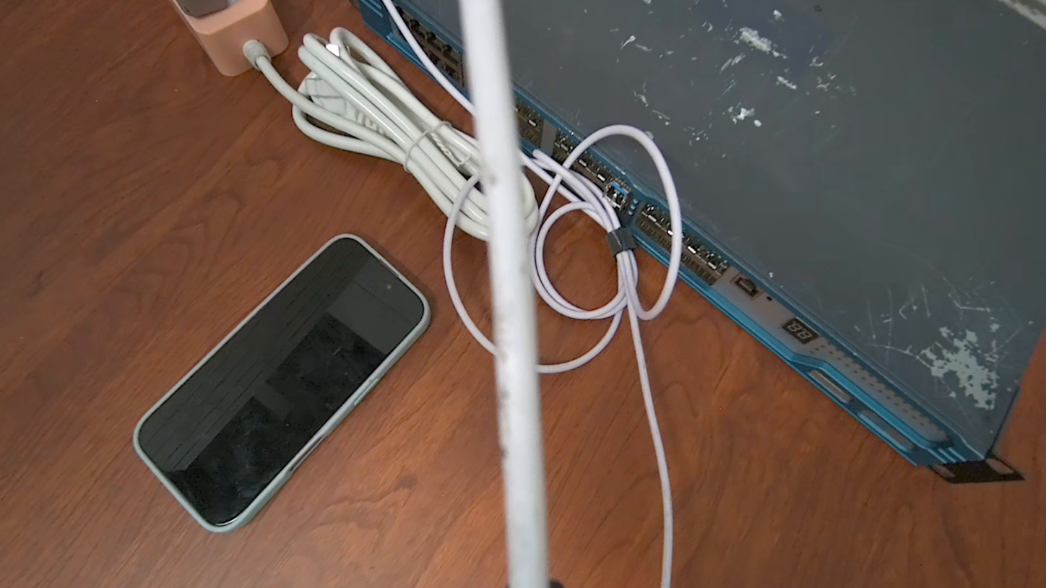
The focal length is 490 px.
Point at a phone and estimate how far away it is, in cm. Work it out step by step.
Location: (230, 431)
Edges: (233, 331), (332, 430)
Apparent size = √((332 − 233)² + (430 − 331)²) = 140 px
Physical size ≈ 7.5 cm
Distance from the camera = focal length × physical size ÷ apparent size = 490 × 7.5 ÷ 140 = 26.2 cm
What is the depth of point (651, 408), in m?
0.268
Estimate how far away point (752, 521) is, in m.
0.263
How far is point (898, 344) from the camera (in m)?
0.253
